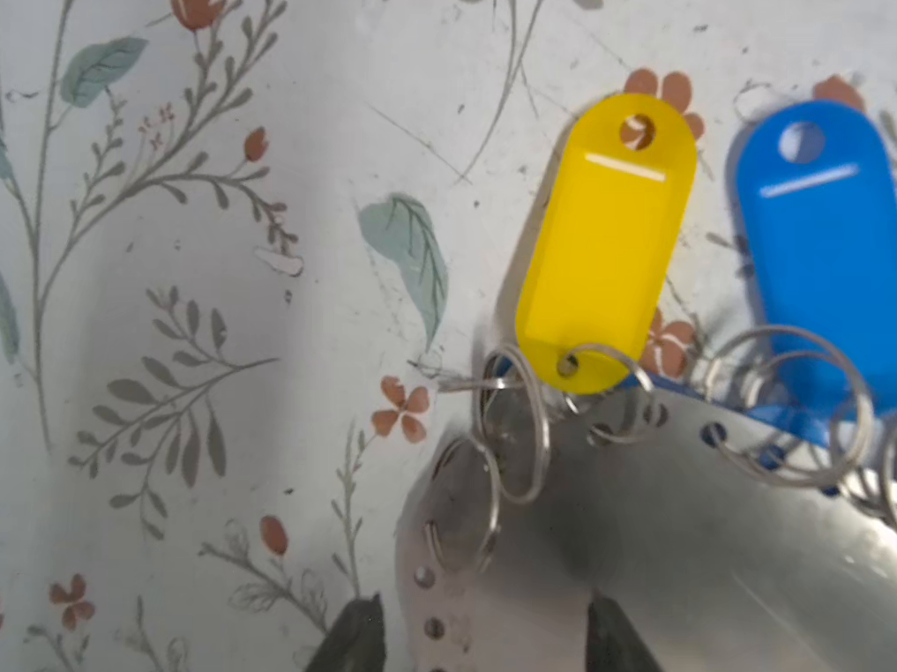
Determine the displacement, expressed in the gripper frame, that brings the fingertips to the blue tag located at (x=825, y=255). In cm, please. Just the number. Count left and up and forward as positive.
-5.7, +5.0, +2.5
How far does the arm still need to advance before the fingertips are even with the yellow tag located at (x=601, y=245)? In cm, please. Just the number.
3.3
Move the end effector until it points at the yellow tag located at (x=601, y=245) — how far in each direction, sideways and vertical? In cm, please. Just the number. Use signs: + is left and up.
-2.2, +4.9
